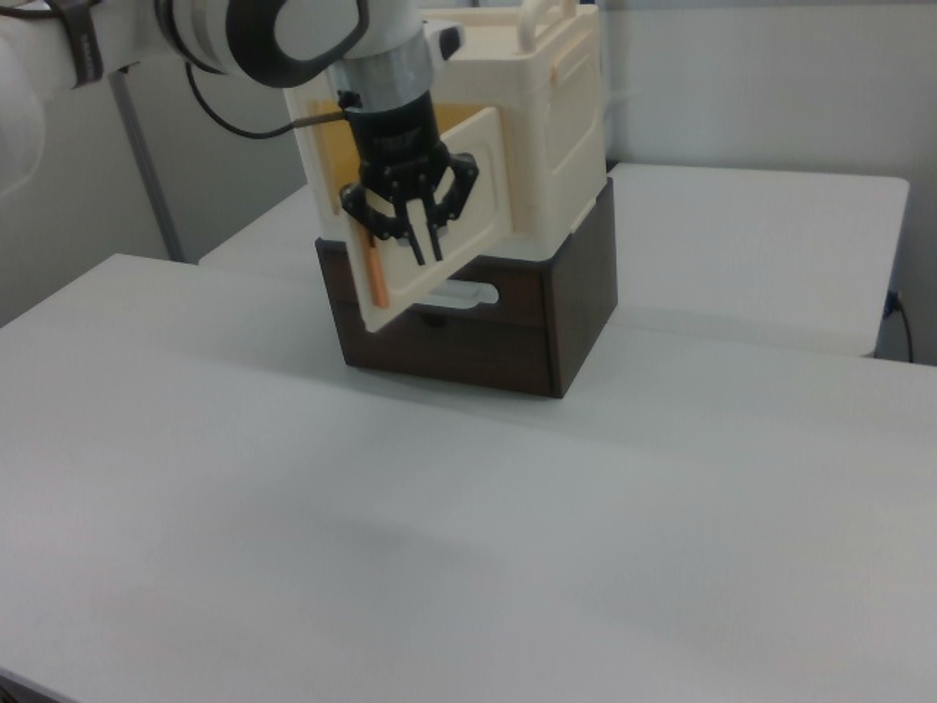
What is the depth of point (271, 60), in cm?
62.8
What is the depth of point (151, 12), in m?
0.67
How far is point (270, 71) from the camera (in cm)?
63.4
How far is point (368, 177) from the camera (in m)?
0.80
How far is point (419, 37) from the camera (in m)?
0.72
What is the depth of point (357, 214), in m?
0.82
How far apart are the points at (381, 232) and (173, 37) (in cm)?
25.0
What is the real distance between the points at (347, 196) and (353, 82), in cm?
12.5
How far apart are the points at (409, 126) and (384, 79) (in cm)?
5.1
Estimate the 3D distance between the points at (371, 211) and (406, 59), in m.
0.16
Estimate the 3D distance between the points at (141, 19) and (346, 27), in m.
0.16
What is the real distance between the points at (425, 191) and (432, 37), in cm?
13.7
